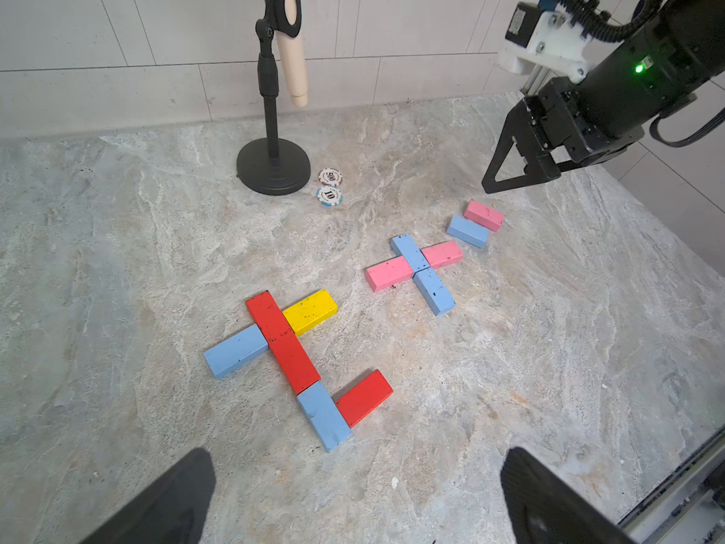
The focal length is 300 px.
In terms of distance from the camera, does point [97, 261] exceed point [198, 465]? Reply YES or NO. YES.
In terms of distance from the camera, does point [602, 502] exceed point [567, 343]? Reply YES or NO. NO.
need distance point [198, 465] to point [31, 179]
Round it. About 55 cm.
